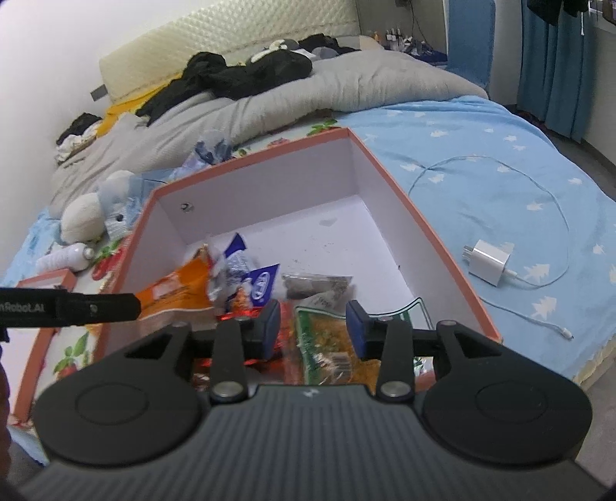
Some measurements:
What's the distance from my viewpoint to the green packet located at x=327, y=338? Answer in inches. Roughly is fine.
About 9 in.
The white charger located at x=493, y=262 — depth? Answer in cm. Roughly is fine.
About 26 cm.
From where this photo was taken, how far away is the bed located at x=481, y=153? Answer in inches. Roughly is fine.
About 18 in.
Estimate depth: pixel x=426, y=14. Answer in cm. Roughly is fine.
About 127 cm.
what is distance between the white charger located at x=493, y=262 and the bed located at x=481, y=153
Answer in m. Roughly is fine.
About 0.30 m.
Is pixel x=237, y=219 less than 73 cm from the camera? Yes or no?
Yes.
